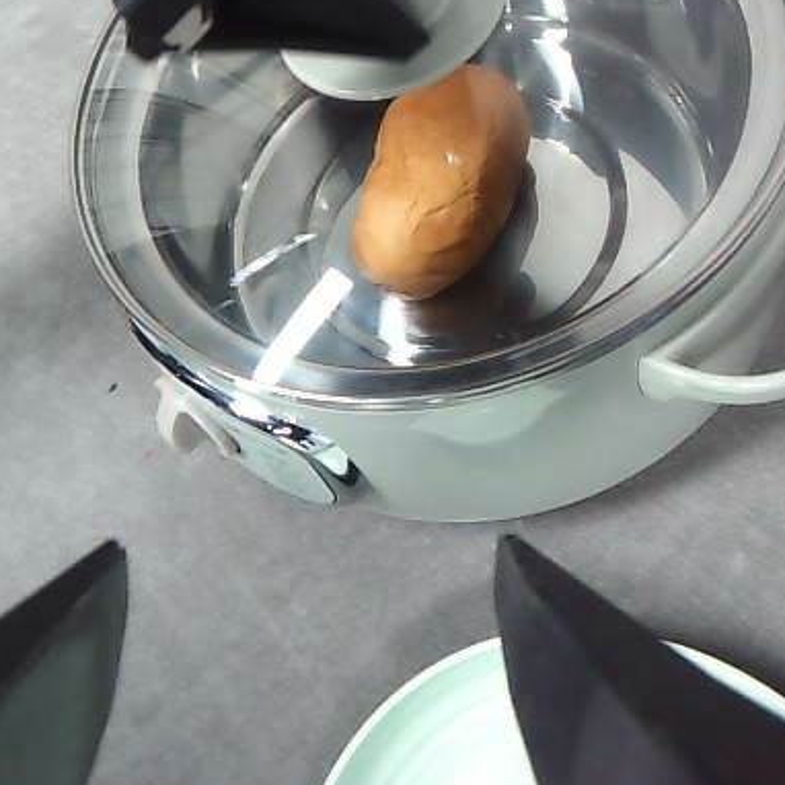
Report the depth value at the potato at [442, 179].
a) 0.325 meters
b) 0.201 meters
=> a
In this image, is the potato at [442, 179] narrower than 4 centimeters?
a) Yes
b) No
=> b
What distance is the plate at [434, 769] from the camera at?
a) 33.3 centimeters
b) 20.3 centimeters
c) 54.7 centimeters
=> a
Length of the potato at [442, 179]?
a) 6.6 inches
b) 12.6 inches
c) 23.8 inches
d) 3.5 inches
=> d
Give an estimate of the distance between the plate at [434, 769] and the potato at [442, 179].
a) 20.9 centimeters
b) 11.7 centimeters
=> a
